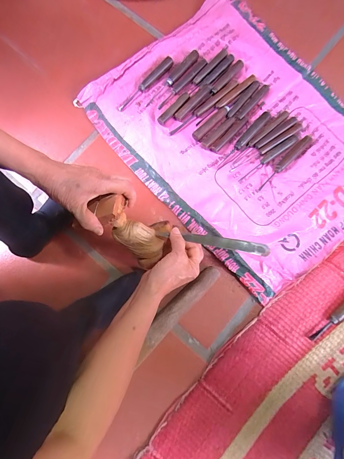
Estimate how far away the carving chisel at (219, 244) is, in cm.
44.5
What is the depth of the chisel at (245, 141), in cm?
59.1
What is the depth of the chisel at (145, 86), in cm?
61.0
